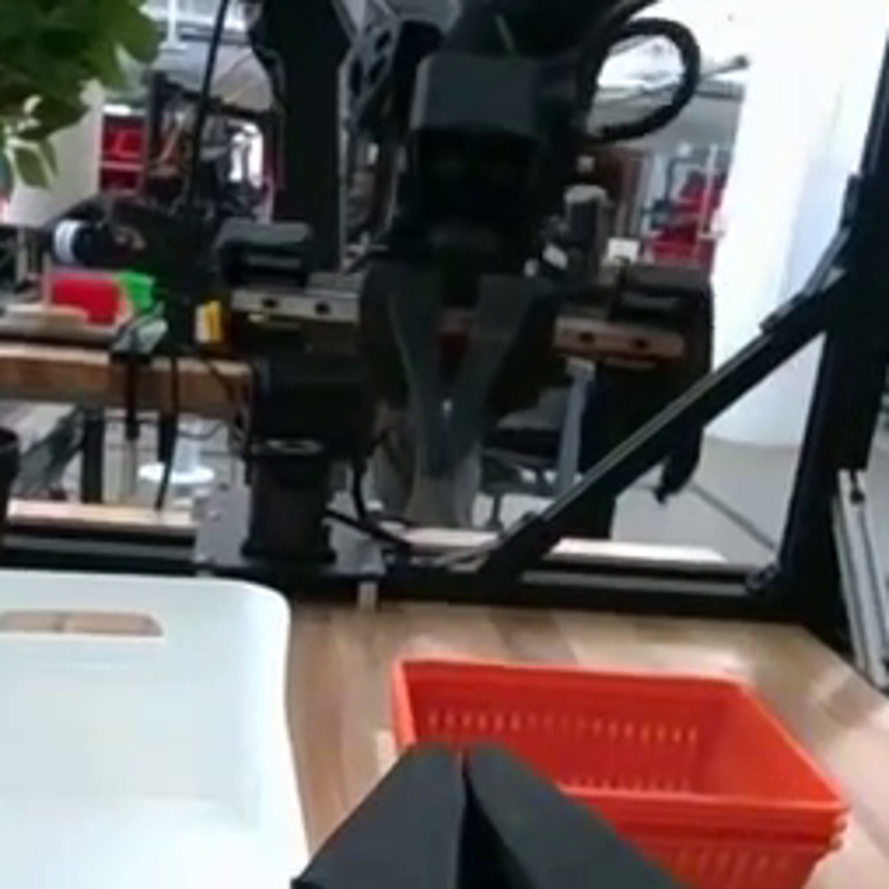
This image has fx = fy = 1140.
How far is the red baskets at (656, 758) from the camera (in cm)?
44.9
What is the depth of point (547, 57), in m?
0.412
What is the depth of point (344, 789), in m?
0.514
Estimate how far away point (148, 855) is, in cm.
41.6
